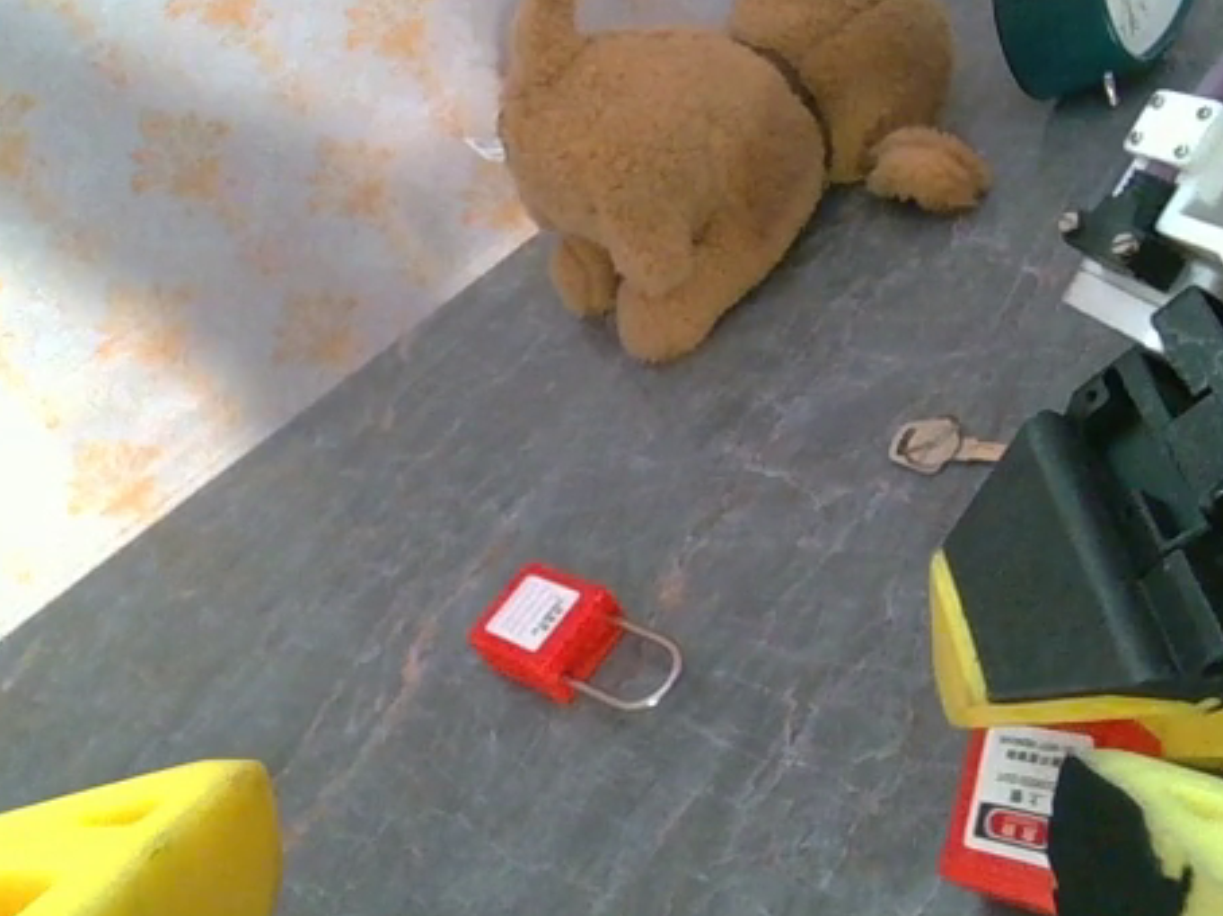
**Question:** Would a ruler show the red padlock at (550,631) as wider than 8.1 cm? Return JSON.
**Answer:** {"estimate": false}

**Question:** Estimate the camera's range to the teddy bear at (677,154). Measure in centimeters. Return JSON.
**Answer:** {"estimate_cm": 44.8}

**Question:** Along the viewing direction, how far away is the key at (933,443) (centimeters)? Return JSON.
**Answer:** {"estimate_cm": 37.5}

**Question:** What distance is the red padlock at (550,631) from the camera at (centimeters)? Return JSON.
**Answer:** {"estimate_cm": 36.8}

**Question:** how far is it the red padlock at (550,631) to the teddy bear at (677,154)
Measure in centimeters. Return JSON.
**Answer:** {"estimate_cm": 20.7}

